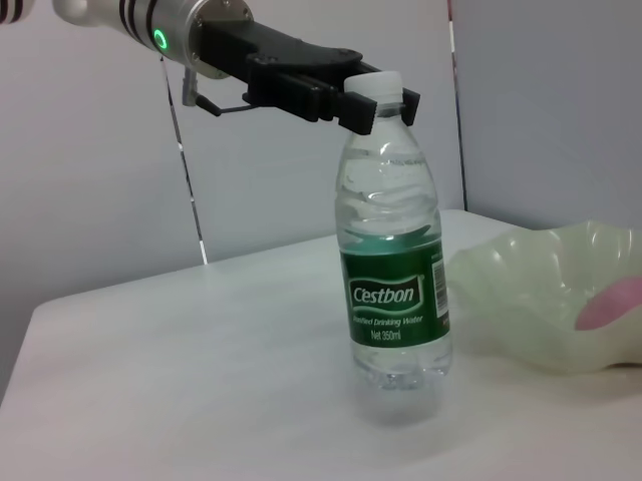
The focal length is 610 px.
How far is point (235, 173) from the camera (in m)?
0.835
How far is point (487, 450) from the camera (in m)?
0.358
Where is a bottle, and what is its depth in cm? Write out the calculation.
Position in the image: (388, 222)
Opposite edges: (374, 73), (404, 392)
Span in pixels = sqrt((404 - 374)^2 + (392 - 73)^2) = 320 px
Real span: about 18.7 cm
Distance = focal length * real span / span in pixels = 610 * 18.7 / 320 = 35.6 cm
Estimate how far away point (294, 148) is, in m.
0.851
